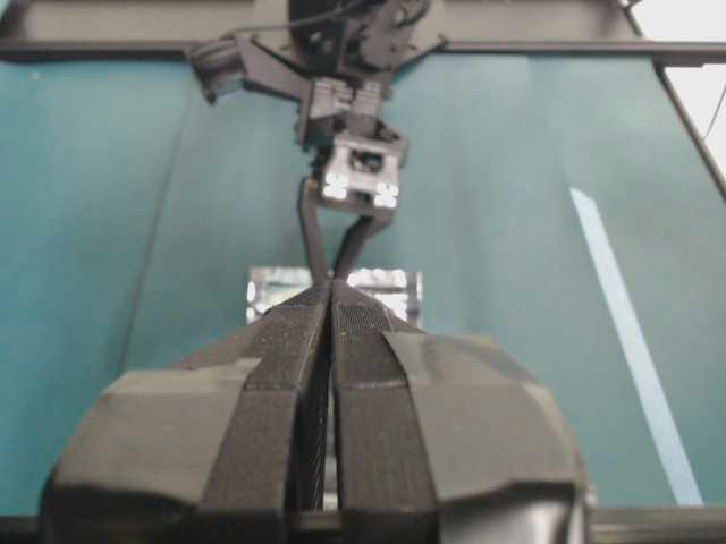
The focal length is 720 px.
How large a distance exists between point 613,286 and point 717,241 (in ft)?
0.323

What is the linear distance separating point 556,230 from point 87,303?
0.328 m

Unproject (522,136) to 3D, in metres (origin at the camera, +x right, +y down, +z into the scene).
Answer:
(0.144, -0.109, 0.600)

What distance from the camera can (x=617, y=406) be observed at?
41.5 cm

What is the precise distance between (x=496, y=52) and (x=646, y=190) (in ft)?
0.750

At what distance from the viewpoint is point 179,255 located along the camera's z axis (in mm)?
504

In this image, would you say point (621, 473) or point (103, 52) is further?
point (103, 52)

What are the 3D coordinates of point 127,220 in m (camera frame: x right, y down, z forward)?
(-0.165, -0.035, 0.535)

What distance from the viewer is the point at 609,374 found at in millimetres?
431

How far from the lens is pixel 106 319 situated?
0.466m

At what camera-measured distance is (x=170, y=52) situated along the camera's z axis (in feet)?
2.290

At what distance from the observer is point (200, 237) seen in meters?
0.519

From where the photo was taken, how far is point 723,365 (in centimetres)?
43.6

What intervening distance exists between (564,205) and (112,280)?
12.97 inches

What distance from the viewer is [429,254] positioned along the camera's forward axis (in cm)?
49.9

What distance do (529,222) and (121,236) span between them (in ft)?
0.969

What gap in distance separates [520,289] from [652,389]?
0.336 feet

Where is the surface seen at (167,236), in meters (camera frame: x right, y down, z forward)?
(-0.131, -0.023, 0.518)

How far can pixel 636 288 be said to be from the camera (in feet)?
1.579

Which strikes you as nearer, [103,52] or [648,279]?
[648,279]
